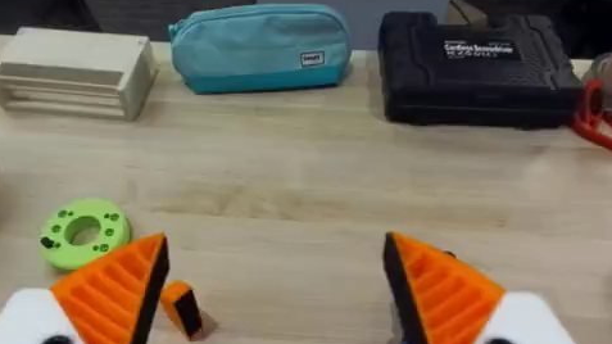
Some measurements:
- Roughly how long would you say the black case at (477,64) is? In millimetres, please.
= 228
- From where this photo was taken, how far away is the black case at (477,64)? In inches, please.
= 22.5
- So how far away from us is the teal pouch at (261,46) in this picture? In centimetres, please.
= 60.3
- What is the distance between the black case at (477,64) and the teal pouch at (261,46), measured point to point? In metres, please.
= 0.269
